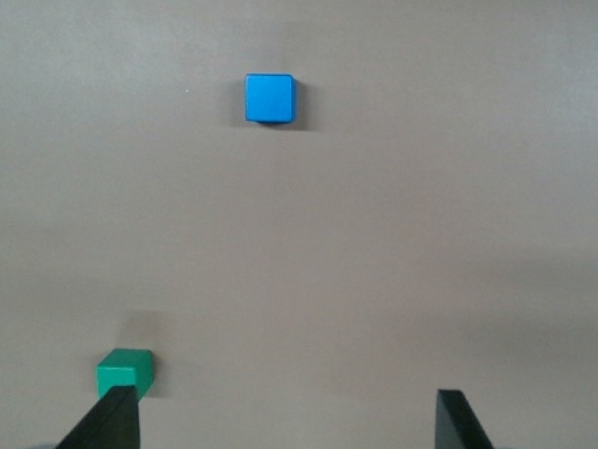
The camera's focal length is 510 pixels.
Which way to the blue block from the tool tip, left or right? Tell me briefly.
I'd say left.
How far into the scene is the blue block, counting from the camera? Tell me briefly.
534 mm, roughly.
In the wrist camera's image, what's the vertical gap between the blue block and the gripper's pointing direction? Tell me briefly.
Approximately 143 mm up.
